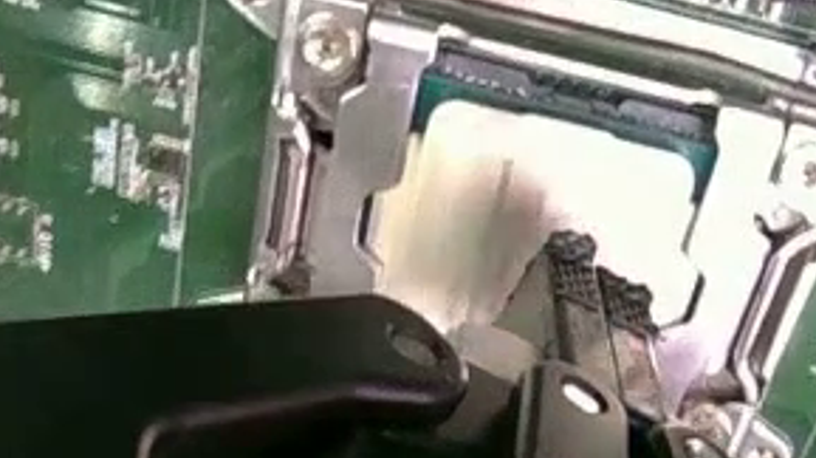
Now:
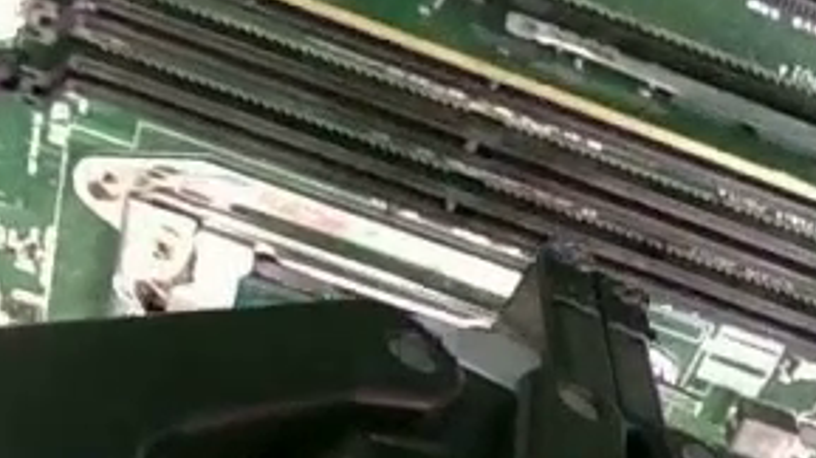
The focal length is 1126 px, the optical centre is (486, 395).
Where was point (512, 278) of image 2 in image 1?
[738, 39]
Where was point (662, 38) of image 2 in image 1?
out of view
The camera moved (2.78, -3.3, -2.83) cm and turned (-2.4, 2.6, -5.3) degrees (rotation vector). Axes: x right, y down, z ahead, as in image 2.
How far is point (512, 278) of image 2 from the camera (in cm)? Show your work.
Same point in image 1: (738, 39)
Lens distortion: small
Without the rotation = (738, 39) rotated by (2.4, -2.6, 5.3) degrees = (722, 13)
Parallax in y = 13 - 278 = -265 px
Pixels from centre = 13 - 395 = -382 px
Depth = (focal length * move down - pixels from centre * move ahead) / parallax = (1126 * (-3.3) - (-382) * (-2.83)) / (-265) = (-3715.8 - 1081.06) / (-265) = -4796.86 / (-265) = 18.1 cm
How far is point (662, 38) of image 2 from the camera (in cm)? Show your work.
Same point in image 1: out of view, so can't triangulate
Depth ≈ 15.8 cm
